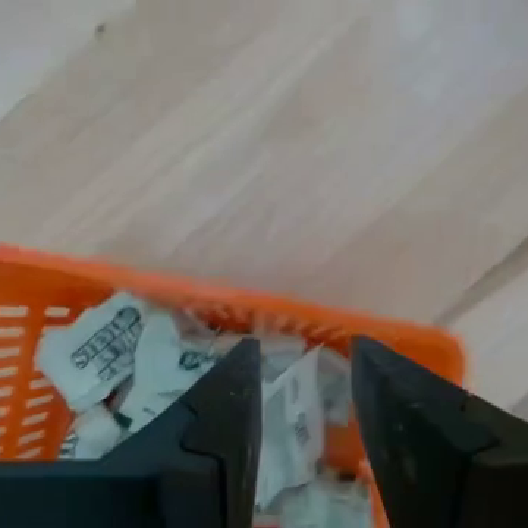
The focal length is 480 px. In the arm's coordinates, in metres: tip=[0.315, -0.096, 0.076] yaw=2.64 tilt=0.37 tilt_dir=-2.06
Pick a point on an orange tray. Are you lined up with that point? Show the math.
Orange tray: pixel (5, 286)
Going straight down, the gripper lands at: (290, 330)
Error right in the picture ≈ -0.092 m
Error up in the picture ≈ 0.014 m
Picture right, in the arm's axes = (cos(yaw), sin(yaw)) = (cos(2.64), sin(2.64)) = (-0.877, 0.481)
Picture up, in the arm's axes = (-sin(yaw), cos(yaw)) = (-0.481, -0.877)
Move = error right · picture right + error up · picture up = -0.092 · (-0.877, 0.481) + 0.014 · (-0.481, -0.877) = (0.074, -0.057) m
Target = tip + move = (0.315, -0.096) + (0.074, -0.057) = (0.389, -0.153) m
Length of the move = √(0.074² + (-0.057)²) = 0.093 m
Lined up (within 0.02 m)? 0.093 ≥ 0.02, so no
